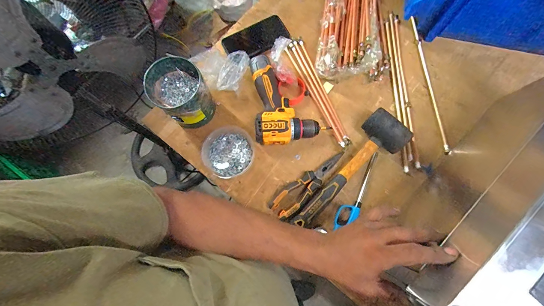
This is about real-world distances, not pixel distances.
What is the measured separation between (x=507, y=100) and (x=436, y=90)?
0.433 ft

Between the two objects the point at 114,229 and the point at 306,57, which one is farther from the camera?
the point at 306,57

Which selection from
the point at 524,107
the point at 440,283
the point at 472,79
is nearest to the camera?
the point at 440,283

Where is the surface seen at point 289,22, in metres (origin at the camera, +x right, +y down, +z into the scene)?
(0.046, -0.346, 0.637)

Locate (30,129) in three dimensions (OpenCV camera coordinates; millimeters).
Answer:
(-579, -56, 576)

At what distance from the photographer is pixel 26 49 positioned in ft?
1.578

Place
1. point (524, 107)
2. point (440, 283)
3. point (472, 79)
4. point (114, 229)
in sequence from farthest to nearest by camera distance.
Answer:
point (472, 79)
point (524, 107)
point (440, 283)
point (114, 229)

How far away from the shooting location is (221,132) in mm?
556

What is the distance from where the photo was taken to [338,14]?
606 millimetres

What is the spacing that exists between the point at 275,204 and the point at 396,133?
11.52 inches

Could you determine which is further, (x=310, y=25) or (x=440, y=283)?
(x=310, y=25)

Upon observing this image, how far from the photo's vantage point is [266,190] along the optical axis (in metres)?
0.546

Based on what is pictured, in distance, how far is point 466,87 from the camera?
571mm

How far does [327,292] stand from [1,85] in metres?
1.969

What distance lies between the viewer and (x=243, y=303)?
0.809ft

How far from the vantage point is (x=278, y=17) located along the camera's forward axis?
2.075 ft

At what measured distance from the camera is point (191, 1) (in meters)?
1.742

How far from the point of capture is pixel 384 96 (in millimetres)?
583

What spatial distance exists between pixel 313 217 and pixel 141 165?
1.139 metres

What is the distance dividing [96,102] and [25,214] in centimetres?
74.9

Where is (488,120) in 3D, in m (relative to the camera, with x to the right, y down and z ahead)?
(0.471, -0.070, 0.524)

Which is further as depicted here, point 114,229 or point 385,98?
point 385,98

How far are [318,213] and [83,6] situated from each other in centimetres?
175.0
